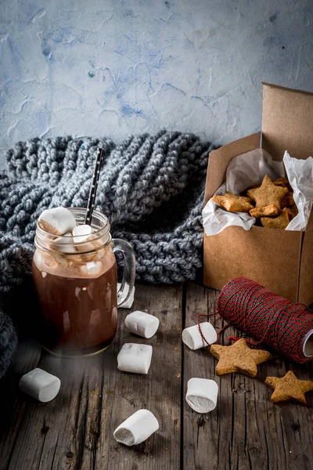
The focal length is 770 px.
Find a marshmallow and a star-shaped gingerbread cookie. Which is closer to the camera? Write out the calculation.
Marshmallow: pixel (136, 428), depth ≈ 60.8 cm
Star-shaped gingerbread cookie: pixel (238, 358), depth ≈ 68.3 cm
Depths: 60.8 < 68.3
Closer: marshmallow
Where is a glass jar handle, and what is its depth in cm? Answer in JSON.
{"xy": [127, 269], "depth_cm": 71.6}
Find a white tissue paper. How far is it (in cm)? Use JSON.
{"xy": [238, 184], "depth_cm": 79.6}
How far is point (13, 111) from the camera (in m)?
0.936
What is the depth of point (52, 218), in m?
0.655
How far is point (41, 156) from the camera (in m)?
0.892
